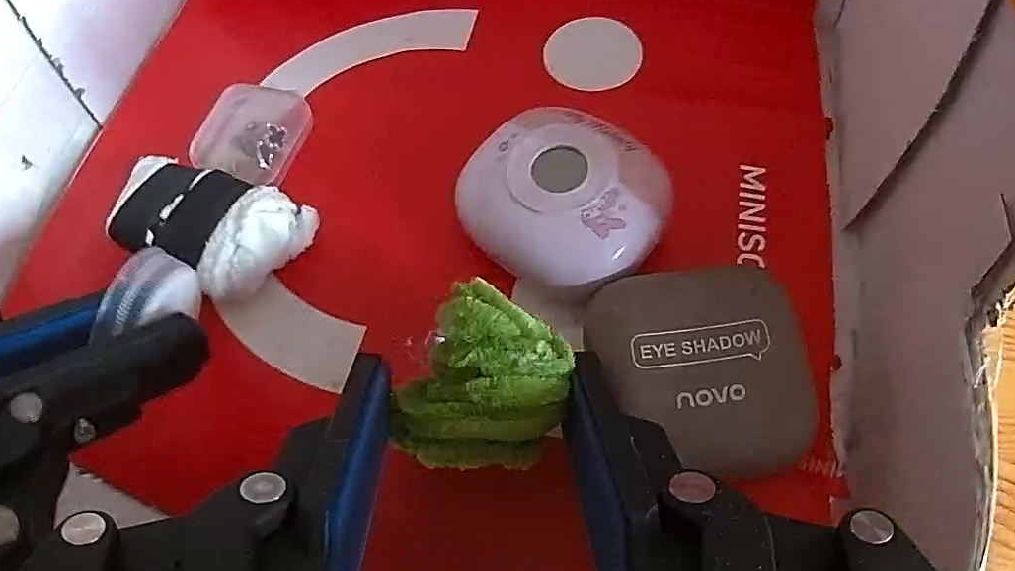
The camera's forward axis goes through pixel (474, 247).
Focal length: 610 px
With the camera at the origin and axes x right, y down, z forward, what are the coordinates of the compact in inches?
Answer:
(1.8, 1.2, 4.5)
